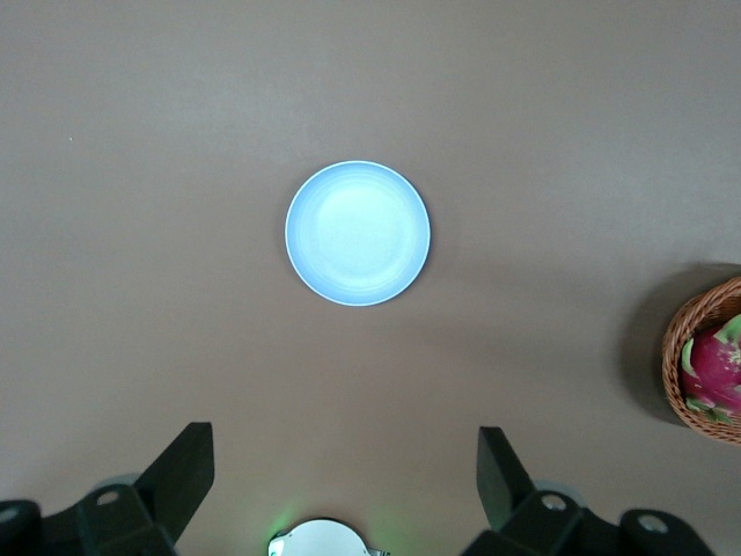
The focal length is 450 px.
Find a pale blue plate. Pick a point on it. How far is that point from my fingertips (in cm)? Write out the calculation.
Where the fingertips would meet: pixel (345, 453), depth ≈ 16.4 cm
Pale blue plate: pixel (358, 233), depth ≈ 63.8 cm
Forward = object depth - fingertip depth = 63.8 - 16.4 = 47.4 cm
Right of the fingertips ≈ -1.2 cm
Down from the fingertips ≈ -13.3 cm
Distance = √(forward² + right² + down²) = √(47.4² + (-1.2)² + (-13.3)²) = 49.2 cm
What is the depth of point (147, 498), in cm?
11.2
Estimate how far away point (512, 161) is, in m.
0.614
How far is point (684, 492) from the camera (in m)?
0.693
